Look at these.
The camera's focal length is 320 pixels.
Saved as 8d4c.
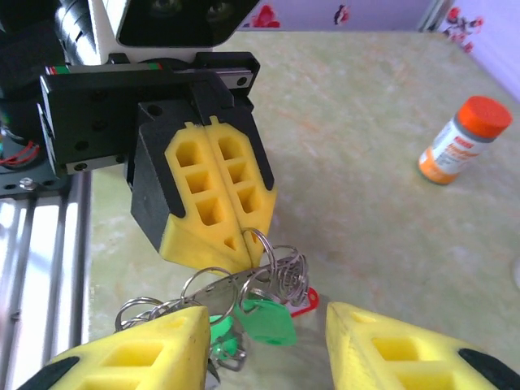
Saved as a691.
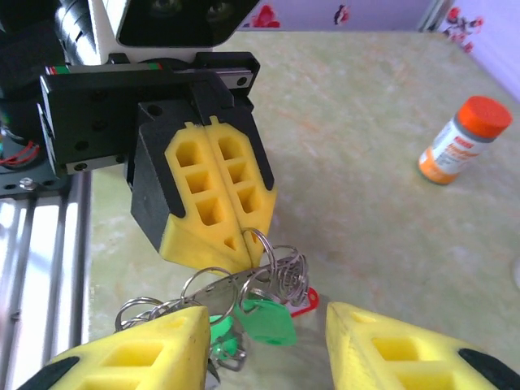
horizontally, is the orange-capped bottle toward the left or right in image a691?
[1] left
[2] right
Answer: 2
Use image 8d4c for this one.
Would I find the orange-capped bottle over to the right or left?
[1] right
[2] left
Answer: 1
